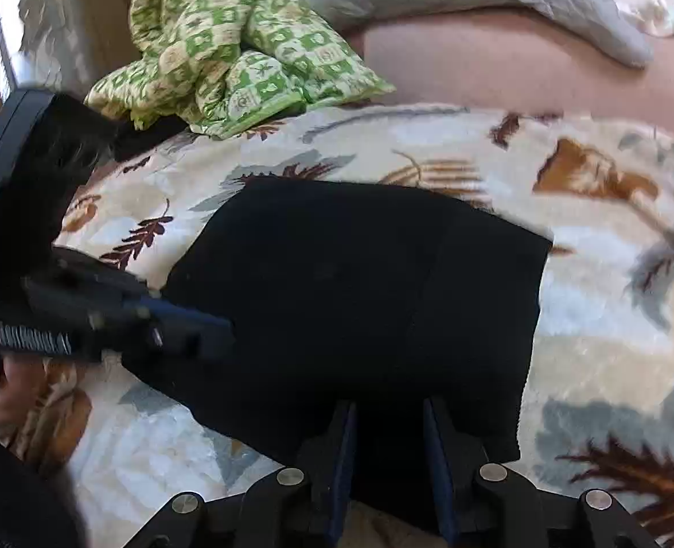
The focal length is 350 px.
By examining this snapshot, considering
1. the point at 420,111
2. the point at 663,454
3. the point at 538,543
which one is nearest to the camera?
the point at 538,543

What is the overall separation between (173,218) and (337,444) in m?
0.329

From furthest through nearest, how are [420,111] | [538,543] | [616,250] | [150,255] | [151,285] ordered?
[420,111] → [150,255] → [151,285] → [616,250] → [538,543]

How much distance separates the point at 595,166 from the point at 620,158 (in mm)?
77

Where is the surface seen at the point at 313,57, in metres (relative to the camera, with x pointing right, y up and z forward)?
(-0.047, 0.332, 0.469)

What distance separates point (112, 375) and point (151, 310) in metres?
0.105

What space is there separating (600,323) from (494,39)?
18.38 inches

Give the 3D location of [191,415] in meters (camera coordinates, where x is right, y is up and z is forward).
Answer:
(-0.077, -0.069, 0.161)

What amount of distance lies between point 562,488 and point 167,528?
5.26 inches

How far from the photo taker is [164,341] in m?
0.138

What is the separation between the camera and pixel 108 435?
161mm

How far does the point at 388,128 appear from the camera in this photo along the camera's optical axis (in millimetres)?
399

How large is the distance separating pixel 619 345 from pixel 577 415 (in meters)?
0.051

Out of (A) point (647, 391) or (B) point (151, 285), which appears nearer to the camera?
(A) point (647, 391)

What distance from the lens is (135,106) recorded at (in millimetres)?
534

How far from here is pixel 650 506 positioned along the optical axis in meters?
0.074

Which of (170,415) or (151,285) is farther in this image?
(151,285)

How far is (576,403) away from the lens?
121mm

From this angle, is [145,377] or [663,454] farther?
[145,377]

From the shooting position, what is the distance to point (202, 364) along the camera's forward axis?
0.160m

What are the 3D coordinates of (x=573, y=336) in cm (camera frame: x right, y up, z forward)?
(11.8, -2.9, 14.6)

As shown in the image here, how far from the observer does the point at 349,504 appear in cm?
11.5

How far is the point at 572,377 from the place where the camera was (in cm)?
13.1
